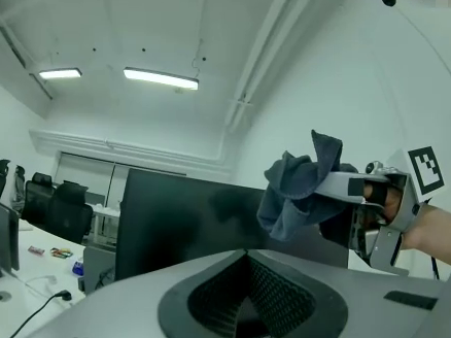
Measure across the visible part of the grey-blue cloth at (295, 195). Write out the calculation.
True size ≈ 12.6 cm
Edge pixels: (260, 224), (339, 161)
Size in pixels = √((339 − 260)² + (224 − 161)²) = 101 px
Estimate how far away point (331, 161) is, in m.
0.151
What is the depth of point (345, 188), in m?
0.150
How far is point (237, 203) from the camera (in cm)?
31.5
